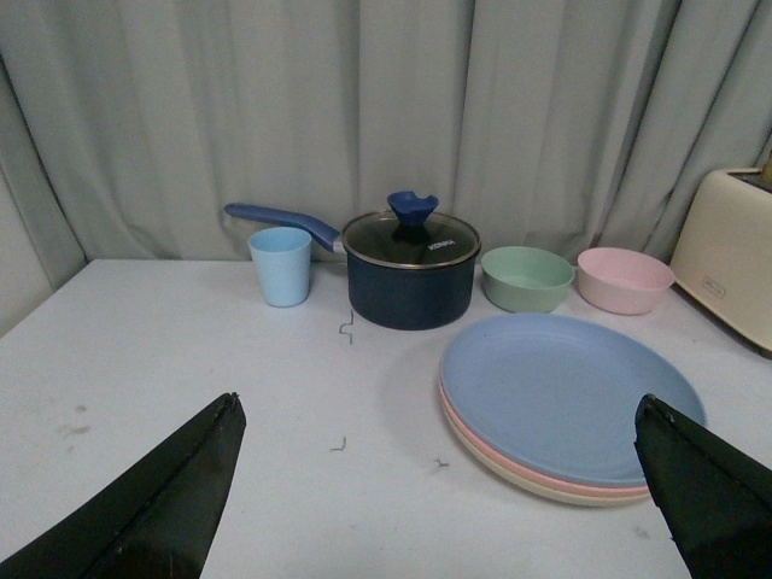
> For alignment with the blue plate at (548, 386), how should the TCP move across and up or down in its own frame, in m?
The gripper should go 0.153 meters to the right and 0.247 meters down.
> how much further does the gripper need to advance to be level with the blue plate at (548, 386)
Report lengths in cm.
29.1 centimeters from the fingertips.
